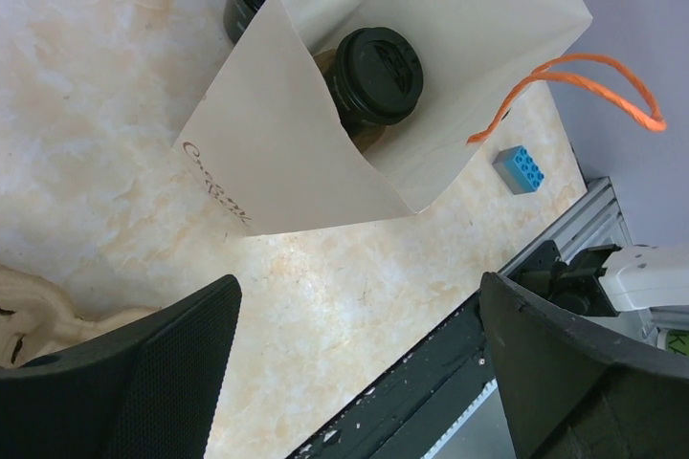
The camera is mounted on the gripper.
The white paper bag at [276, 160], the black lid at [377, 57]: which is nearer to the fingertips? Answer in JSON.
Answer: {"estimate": "white paper bag"}
